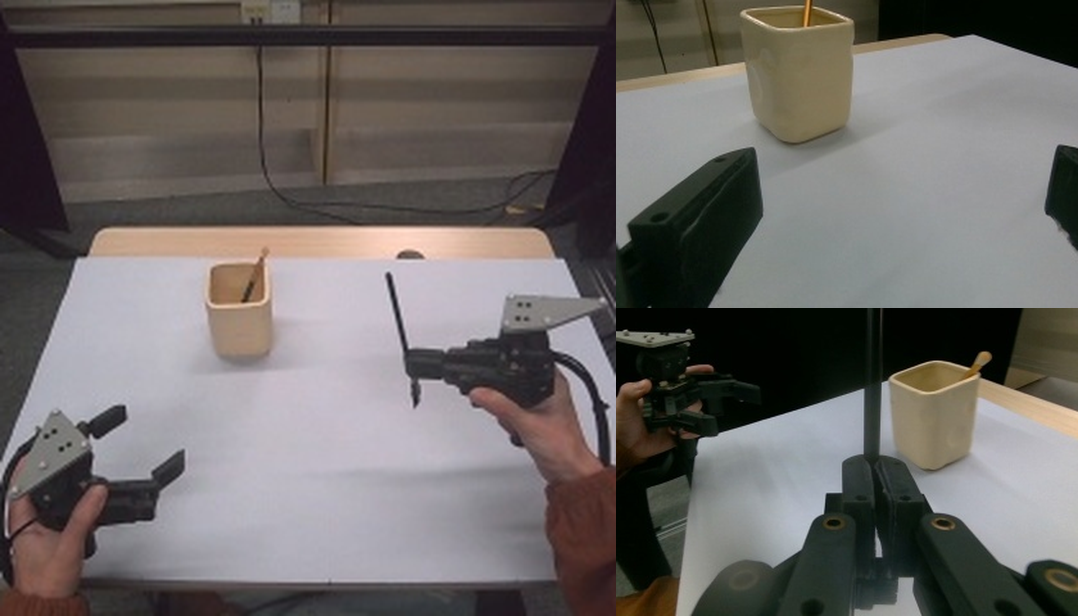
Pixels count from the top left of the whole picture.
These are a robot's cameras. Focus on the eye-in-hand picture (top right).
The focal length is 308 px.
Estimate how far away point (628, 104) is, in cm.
33.5
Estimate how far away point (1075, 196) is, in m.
0.07
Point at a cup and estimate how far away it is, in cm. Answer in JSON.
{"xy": [796, 71], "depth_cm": 25.0}
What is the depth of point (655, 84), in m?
0.42
